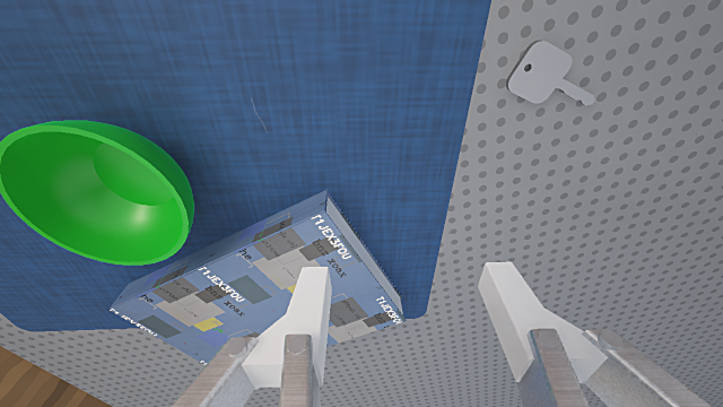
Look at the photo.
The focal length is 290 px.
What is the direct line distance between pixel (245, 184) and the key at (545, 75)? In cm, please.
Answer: About 19.4 cm.
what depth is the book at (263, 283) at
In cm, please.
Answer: Estimated at 21.9 cm.
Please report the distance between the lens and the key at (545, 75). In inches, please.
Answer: It's 6.4 in away.
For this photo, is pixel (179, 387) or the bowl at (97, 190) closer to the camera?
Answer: The bowl at (97, 190), I think.
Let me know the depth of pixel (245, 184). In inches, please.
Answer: The depth is 7.8 in.
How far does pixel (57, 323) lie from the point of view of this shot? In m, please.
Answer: Around 0.279 m.
